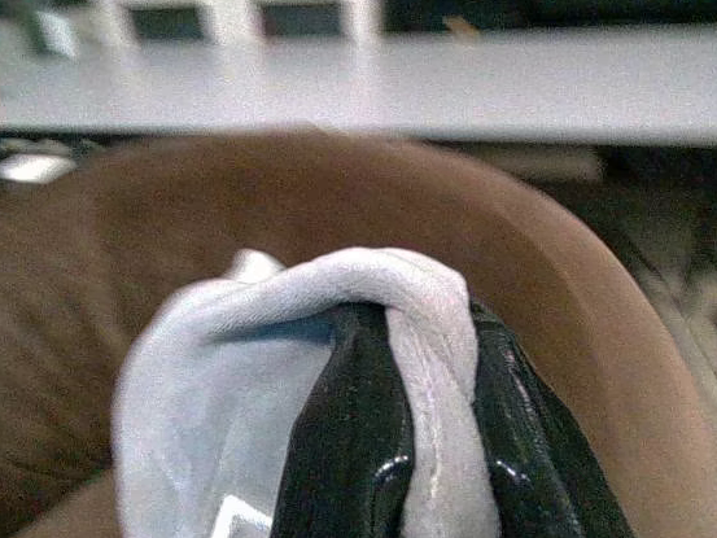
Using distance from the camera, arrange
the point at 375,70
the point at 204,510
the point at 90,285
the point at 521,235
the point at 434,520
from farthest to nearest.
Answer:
the point at 375,70
the point at 90,285
the point at 521,235
the point at 204,510
the point at 434,520

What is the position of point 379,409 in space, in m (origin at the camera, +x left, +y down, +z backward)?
(-0.002, 0.017, -0.062)

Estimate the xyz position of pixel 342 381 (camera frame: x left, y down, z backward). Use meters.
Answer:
(0.002, 0.014, -0.066)

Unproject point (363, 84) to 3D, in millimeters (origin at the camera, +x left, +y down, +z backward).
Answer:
(-9, -314, -892)

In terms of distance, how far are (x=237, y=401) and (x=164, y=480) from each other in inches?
1.11

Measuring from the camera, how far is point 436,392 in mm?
66

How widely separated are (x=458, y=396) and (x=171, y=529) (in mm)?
81

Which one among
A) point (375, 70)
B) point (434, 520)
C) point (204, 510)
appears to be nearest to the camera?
point (434, 520)

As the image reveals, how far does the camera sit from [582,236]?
0.463 meters

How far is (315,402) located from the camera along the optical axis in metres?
0.065

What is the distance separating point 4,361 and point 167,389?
1.839 feet

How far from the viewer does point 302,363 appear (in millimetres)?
101

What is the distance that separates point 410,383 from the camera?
66mm

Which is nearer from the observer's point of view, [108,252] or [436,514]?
[436,514]

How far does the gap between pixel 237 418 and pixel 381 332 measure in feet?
0.167

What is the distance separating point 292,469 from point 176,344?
0.067 metres

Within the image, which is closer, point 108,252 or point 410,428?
point 410,428

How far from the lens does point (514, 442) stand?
0.197 feet

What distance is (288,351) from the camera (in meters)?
0.103

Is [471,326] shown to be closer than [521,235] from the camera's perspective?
Yes

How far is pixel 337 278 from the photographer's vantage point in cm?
8.5

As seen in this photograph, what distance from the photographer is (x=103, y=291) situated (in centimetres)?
60.5

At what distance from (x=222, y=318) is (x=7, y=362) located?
0.580 metres
